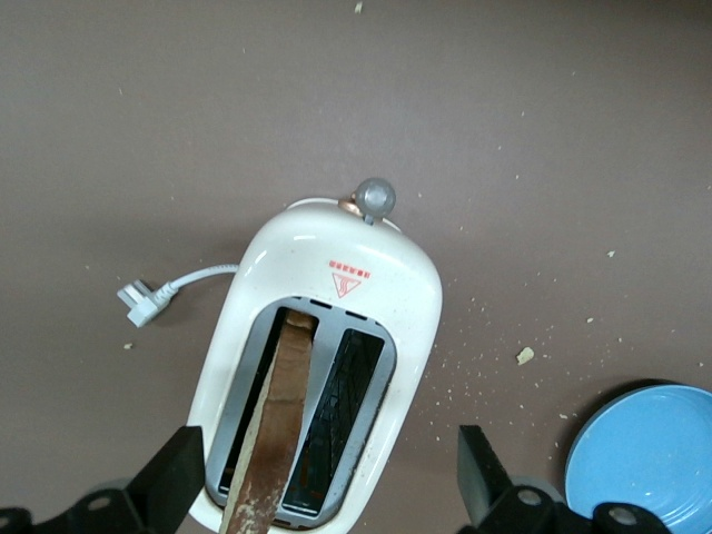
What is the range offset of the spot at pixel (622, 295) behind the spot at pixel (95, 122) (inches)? 2.3 inches.
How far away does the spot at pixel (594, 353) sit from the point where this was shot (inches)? 17.3 inches.
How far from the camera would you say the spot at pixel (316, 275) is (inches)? 9.5 inches.
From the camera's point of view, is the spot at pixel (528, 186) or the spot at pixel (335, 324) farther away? The spot at pixel (528, 186).
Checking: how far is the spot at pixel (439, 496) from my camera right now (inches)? 18.1 inches.
